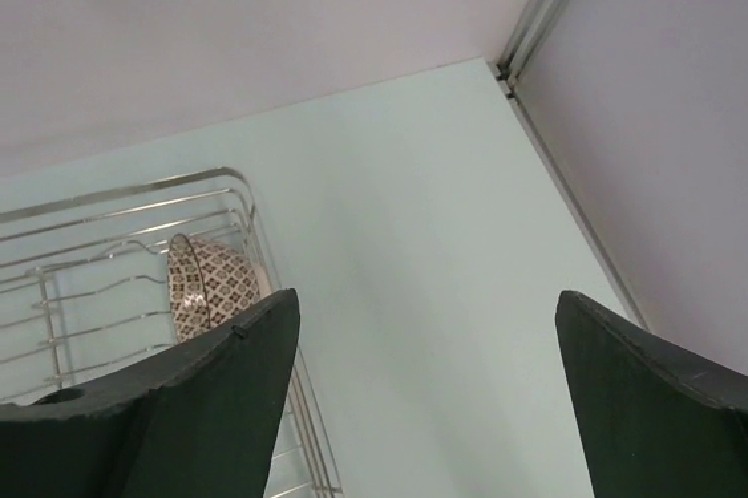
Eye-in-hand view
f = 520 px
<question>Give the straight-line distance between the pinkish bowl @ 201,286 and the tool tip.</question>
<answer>0.32 m</answer>
